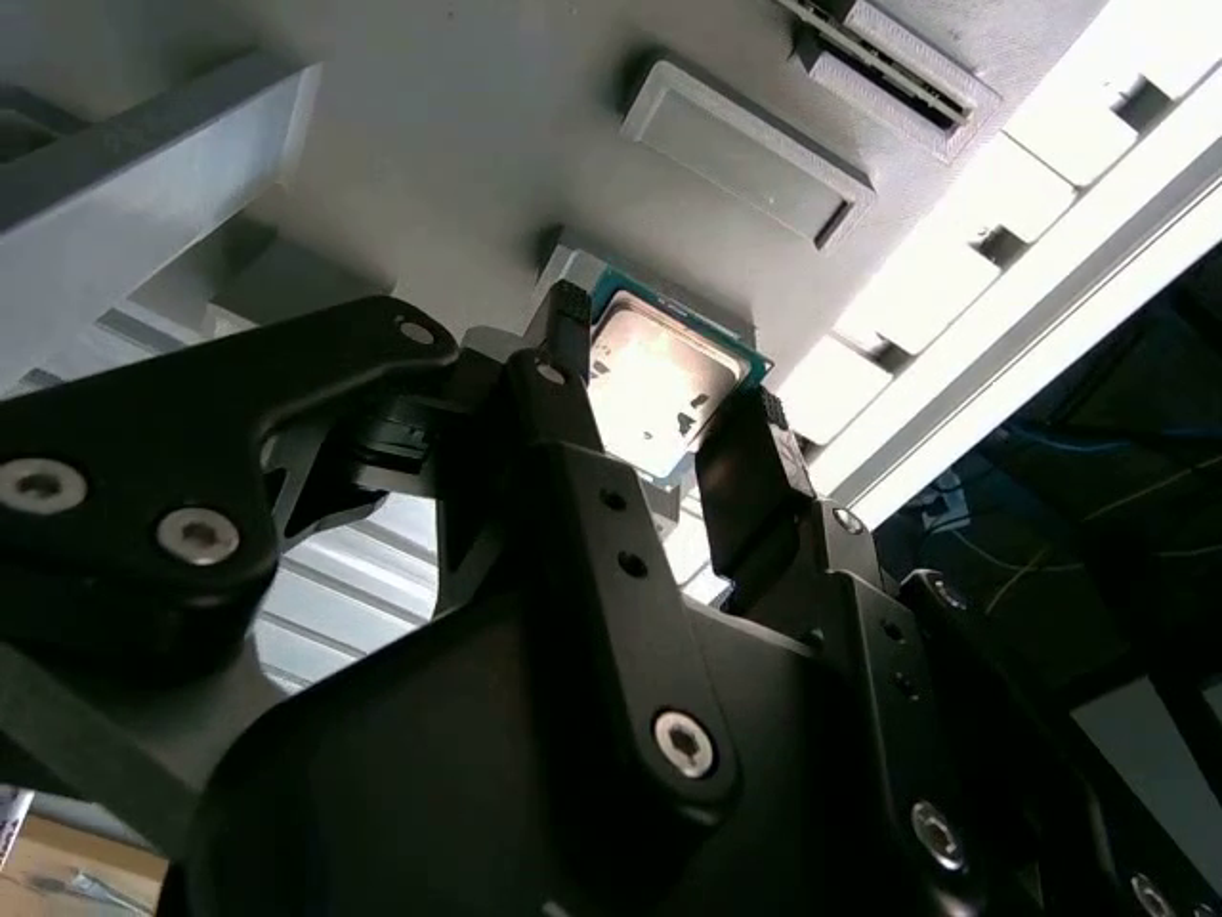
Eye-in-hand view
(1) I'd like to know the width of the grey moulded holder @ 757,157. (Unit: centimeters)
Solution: ~1.8 cm
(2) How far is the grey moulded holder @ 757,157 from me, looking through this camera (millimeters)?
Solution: ~169 mm
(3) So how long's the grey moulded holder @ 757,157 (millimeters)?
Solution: ~58 mm
